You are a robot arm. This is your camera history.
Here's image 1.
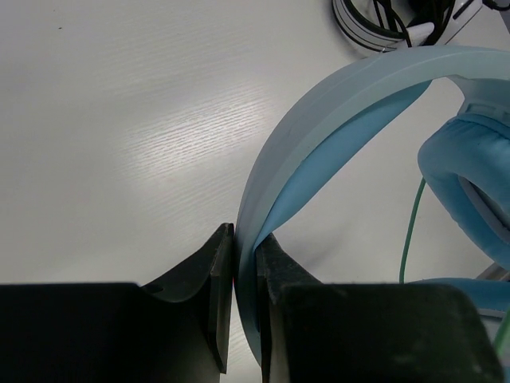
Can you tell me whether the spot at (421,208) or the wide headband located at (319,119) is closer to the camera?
wide headband located at (319,119)
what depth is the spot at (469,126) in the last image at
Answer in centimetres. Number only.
14.8
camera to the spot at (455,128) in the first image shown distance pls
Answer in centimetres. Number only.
15.3
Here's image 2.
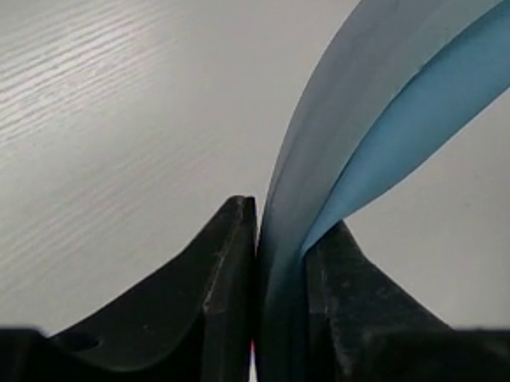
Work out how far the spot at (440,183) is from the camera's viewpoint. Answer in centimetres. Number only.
50.4
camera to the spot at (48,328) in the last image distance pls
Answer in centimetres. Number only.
36.5
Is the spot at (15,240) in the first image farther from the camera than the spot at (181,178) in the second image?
no
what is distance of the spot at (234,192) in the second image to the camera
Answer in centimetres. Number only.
42.9
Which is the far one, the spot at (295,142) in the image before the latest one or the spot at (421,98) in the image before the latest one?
spot at (421,98) in the image before the latest one
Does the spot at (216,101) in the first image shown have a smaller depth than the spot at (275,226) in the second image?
no
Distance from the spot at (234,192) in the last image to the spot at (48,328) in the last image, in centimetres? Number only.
13.2
